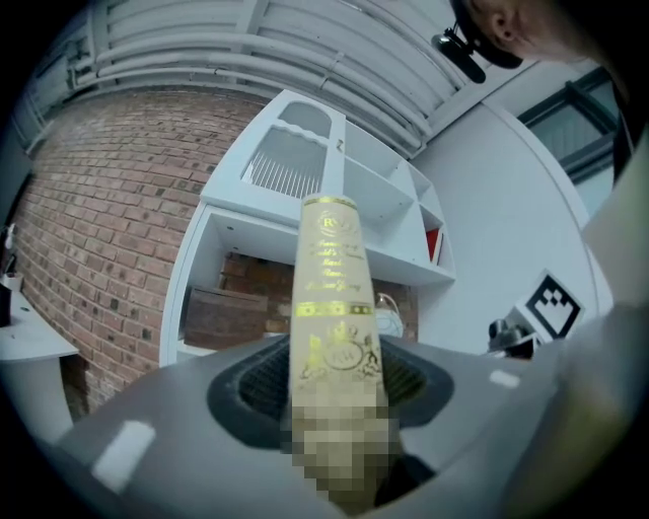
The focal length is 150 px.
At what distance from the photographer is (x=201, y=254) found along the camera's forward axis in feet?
0.795

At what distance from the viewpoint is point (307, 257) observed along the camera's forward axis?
0.341 ft

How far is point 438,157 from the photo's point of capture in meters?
1.121

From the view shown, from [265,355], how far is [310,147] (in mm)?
508

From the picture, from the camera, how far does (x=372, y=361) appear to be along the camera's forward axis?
0.252 feet

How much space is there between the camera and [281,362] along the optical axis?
0.087 m

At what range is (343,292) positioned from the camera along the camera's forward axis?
9.3 cm

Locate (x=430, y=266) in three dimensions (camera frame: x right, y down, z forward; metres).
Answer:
(0.400, 0.030, 0.529)

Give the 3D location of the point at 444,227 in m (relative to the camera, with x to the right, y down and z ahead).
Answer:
(0.662, -0.175, 0.732)

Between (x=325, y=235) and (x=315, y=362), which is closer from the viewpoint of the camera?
(x=315, y=362)

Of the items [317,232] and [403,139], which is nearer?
[317,232]

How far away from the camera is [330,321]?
8.3cm

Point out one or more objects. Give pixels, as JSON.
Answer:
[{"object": "white shelf", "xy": [305, 193]}]

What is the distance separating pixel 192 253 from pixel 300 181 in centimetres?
27.9

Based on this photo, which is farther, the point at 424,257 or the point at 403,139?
the point at 403,139

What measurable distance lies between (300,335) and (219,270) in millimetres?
429

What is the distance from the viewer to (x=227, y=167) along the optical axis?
0.861 feet

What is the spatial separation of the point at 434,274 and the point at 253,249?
0.694m
